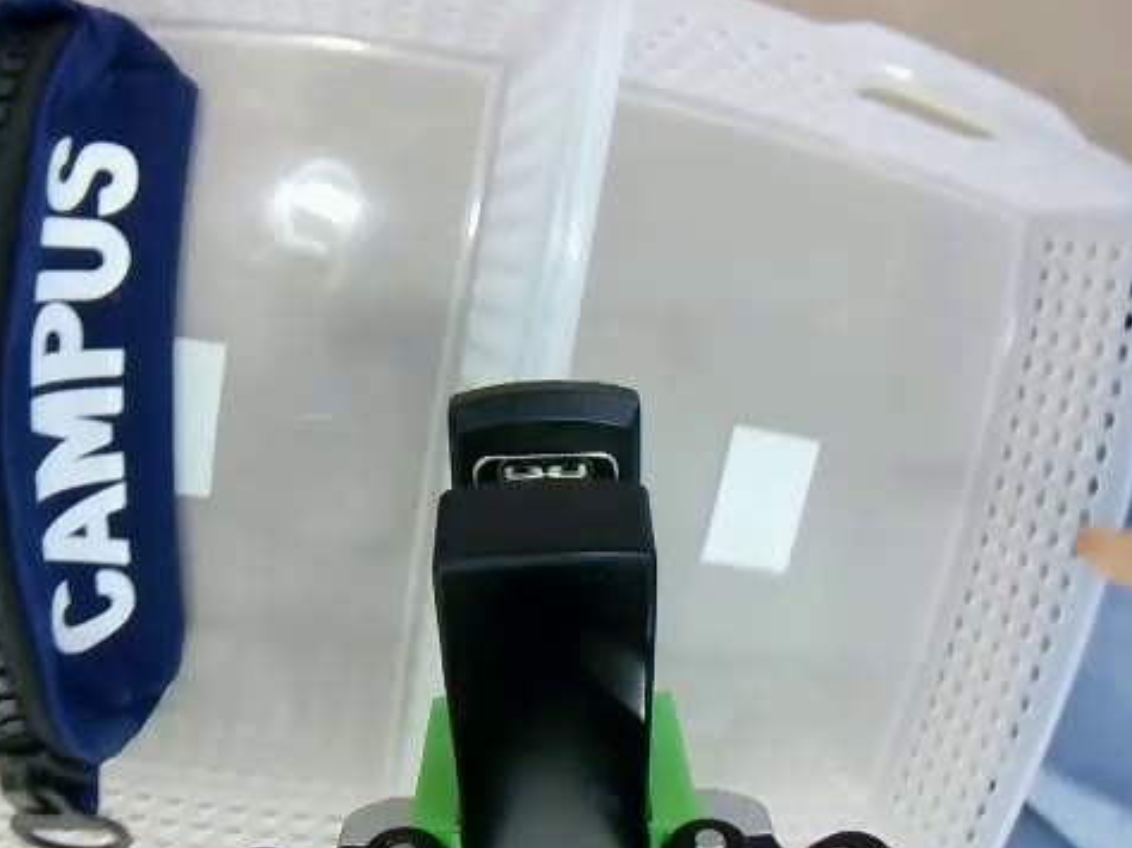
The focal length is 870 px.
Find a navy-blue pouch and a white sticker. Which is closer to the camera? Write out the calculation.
Navy-blue pouch: at (68, 502), depth: about 22.9 cm
White sticker: at (767, 471), depth: about 30.5 cm
Depths: 22.9 < 30.5
Closer: navy-blue pouch
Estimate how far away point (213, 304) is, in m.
0.254
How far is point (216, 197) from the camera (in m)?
0.245
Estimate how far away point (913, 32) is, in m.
0.270
